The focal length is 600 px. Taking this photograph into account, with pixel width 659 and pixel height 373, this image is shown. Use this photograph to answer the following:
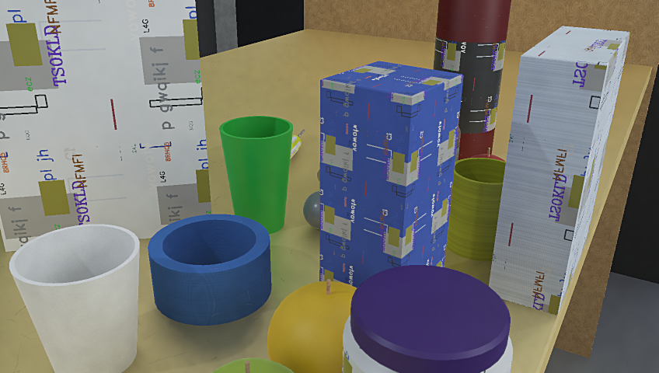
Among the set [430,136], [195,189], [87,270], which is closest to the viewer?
[430,136]

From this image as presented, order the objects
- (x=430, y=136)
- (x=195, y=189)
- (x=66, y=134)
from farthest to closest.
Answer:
1. (x=195, y=189)
2. (x=66, y=134)
3. (x=430, y=136)

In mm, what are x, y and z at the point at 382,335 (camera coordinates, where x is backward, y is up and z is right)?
(-276, -68, 24)

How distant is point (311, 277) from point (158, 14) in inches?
10.34

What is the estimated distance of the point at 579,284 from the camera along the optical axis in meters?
1.582

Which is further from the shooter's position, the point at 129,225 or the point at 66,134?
the point at 129,225

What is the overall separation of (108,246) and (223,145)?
0.563ft

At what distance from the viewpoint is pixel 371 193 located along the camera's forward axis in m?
0.392

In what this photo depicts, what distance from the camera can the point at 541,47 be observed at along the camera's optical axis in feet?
1.486

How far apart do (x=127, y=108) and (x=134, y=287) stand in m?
0.198

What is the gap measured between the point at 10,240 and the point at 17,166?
7.6 cm

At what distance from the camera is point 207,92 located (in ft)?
3.570

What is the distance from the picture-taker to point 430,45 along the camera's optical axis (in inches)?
59.60

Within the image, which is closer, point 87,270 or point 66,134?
point 87,270

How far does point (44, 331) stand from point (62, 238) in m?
0.070

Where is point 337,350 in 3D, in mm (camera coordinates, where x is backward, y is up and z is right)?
(-359, -97, 5)

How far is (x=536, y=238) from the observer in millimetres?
471

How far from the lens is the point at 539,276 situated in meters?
0.481

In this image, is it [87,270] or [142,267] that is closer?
[87,270]

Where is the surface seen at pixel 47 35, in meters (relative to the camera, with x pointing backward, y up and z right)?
(-0.502, 0.126, -0.234)

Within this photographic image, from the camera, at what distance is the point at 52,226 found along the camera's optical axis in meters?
0.569

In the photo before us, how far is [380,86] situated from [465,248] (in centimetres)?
24.6

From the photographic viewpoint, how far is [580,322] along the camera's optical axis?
1.617 metres
